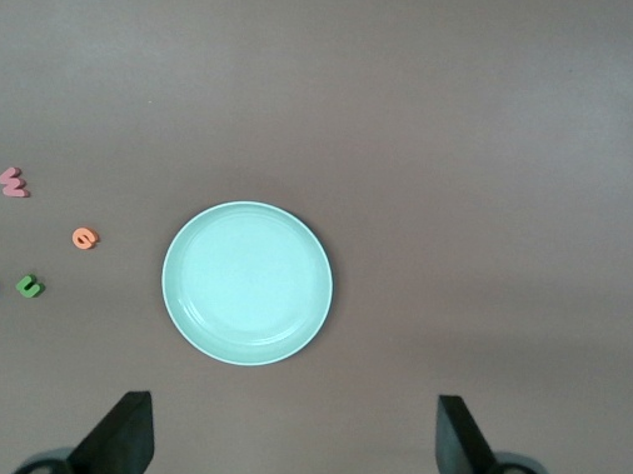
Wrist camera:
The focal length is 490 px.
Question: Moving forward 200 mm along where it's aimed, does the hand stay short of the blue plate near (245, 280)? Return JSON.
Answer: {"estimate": true}

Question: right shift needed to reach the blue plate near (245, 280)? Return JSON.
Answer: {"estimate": false}

